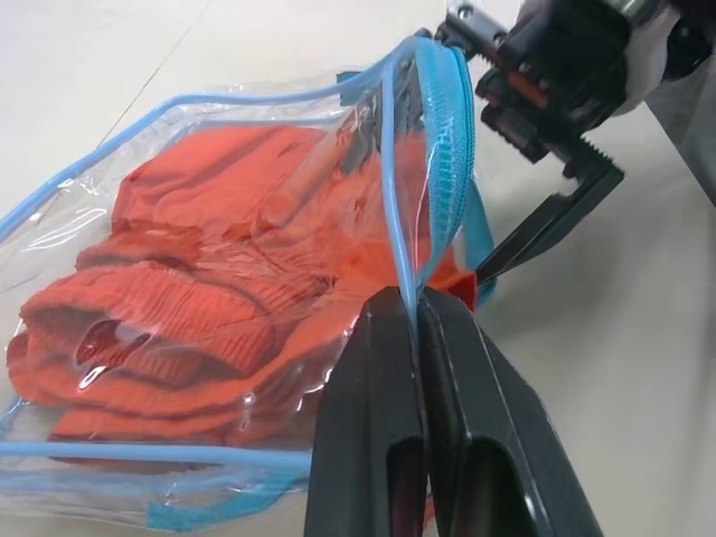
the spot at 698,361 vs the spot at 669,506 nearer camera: the spot at 669,506
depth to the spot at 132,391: 14.8cm
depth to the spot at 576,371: 19.0cm
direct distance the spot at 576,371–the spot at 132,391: 17.6cm
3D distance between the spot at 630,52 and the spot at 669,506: 16.6cm
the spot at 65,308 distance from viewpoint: 16.1cm
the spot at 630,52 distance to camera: 16.1cm
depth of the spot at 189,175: 22.5cm
